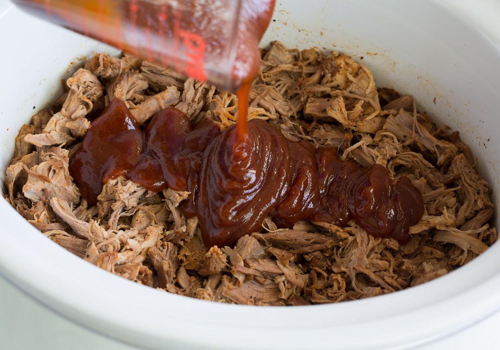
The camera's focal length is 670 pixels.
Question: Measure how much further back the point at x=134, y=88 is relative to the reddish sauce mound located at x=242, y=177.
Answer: 0.05 m

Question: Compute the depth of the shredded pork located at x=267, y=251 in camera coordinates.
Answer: 0.36 m

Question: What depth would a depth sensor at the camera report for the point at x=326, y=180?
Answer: 0.38 m

